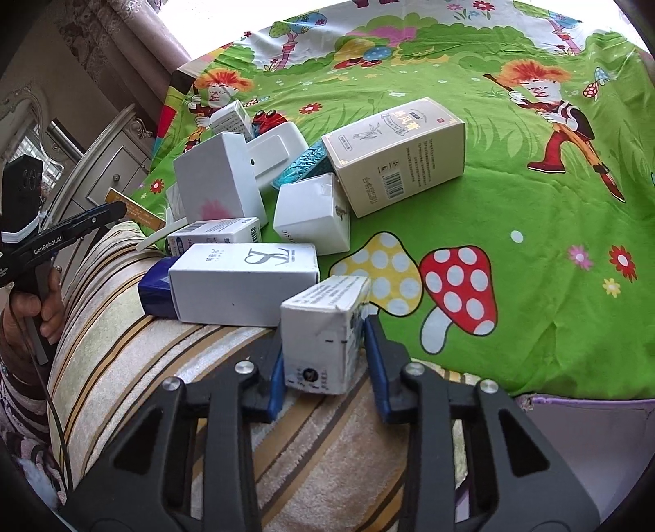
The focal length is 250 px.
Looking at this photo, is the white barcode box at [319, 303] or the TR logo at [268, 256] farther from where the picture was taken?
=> the TR logo
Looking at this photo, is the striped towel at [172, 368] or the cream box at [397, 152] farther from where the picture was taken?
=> the cream box
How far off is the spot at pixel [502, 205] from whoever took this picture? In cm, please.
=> about 15.1 cm
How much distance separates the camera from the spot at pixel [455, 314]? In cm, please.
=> about 13.2 cm
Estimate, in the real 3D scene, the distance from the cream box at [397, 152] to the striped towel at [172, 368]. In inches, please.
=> about 7.1 in
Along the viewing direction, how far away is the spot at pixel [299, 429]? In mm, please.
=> about 77 mm
